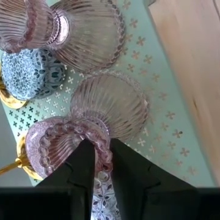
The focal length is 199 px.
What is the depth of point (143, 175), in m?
0.066
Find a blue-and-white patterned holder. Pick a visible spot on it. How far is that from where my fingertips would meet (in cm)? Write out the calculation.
Where the fingertips would meet: at (102, 146), depth ≈ 11.0 cm
Blue-and-white patterned holder: at (31, 73), depth ≈ 17.7 cm
Forward = object depth - fingertip depth = 17.7 - 11.0 = 6.7 cm
Right of the fingertips ≈ -5.8 cm
Down from the fingertips ≈ -5.3 cm
Straight-line distance = sqrt(forward^2 + right^2 + down^2) = sqrt(6.7^2 + (-5.8)^2 + (-5.3)^2) = 10.3 cm
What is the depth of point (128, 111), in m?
0.154
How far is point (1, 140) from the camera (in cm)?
201.6
